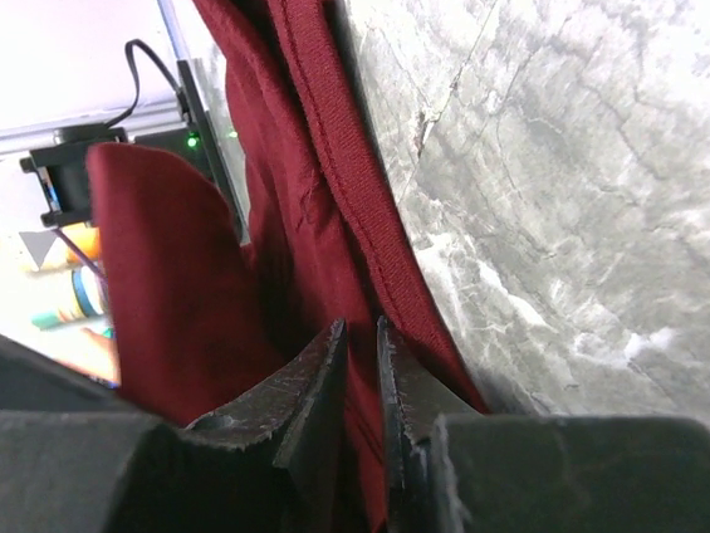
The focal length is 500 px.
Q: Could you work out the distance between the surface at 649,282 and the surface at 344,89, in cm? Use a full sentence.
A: The vector from the surface at 649,282 to the surface at 344,89 has a length of 8.8 centimetres.
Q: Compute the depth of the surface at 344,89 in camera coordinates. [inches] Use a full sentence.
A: The surface at 344,89 appears at a camera distance of 4.9 inches.
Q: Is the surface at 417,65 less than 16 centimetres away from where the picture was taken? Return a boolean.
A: True
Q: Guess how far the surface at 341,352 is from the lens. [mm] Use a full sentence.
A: Seen from the camera, the surface at 341,352 lies at a depth of 131 millimetres.
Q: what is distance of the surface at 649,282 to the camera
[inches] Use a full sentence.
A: The camera sees the surface at 649,282 at a depth of 2.3 inches.
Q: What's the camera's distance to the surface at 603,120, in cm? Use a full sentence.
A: The surface at 603,120 is at a depth of 5.9 centimetres.
